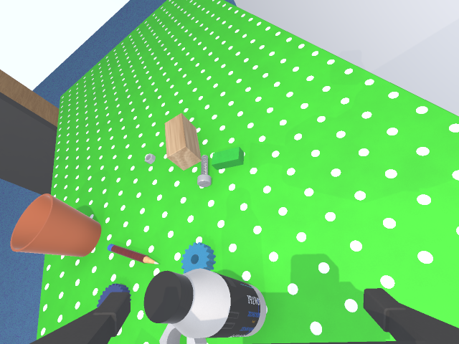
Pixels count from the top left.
how far up or down should you move the gripper, in its own frame, to line up on the nut located at (176,336)? Answer in centimetres.
Answer:
Down 12.6 cm.
how far up or down should you move the gripper, in its own frame, to line up on the bottle? Answer in centimetres.
Answer:
Down 3.6 cm.
how far up or down should you move the gripper, in its own frame, to line up on the nut located at (150,158)? Answer in centimetres.
Answer:
Up 5.4 cm.
how far up or down should you move the gripper, in its own frame, to line up on the bolt? Answer in centimetres.
Answer:
Up 3.0 cm.
how far up or down should you move the gripper, in its own frame, to line up on the spot at pixel (429,54)? Answer in centimetres.
Answer:
Up 20.8 cm.
how far up or down should you move the gripper, in its own frame, to line up on the block located at (182,142)? Answer in centimetres.
Answer:
Up 7.9 cm.
Where does the nut located at (150,158) sit, left or right, with respect to the gripper?
Answer:
Left.
The block located at (228,158) — how much sideways and how much up or down to line up? Answer in centimetres.
Answer:
Left 0.5 cm / up 5.6 cm.
